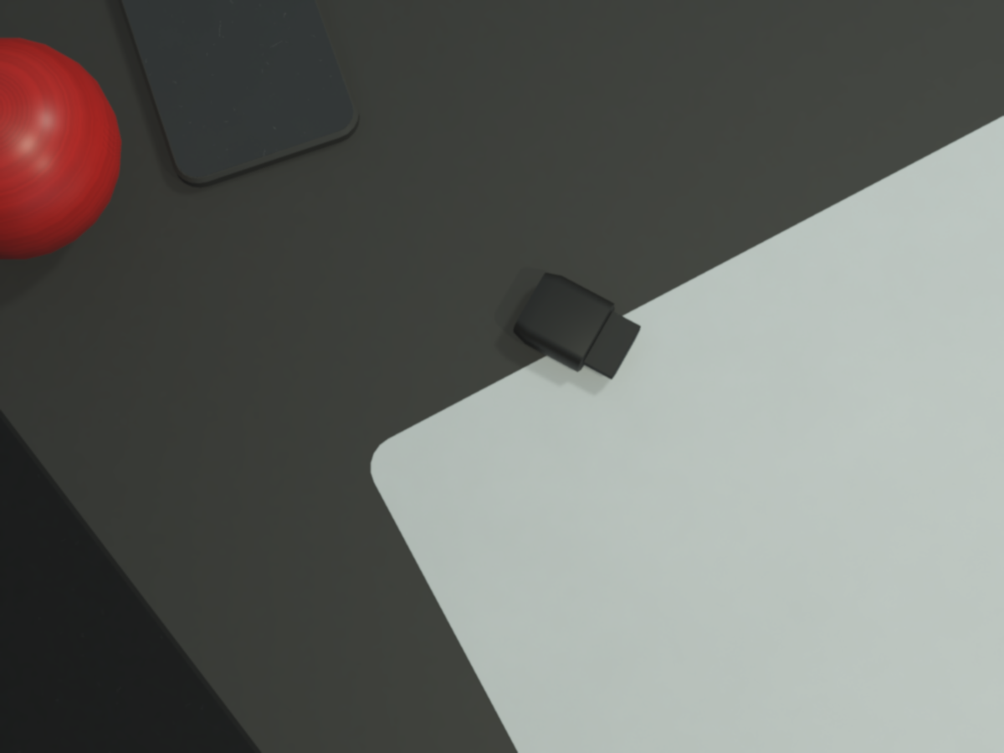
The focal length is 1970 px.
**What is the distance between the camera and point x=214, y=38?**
That's 79.2 cm.

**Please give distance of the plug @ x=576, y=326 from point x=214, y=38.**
Just about 19.0 cm.

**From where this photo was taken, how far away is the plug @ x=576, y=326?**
Approximately 75.3 cm.

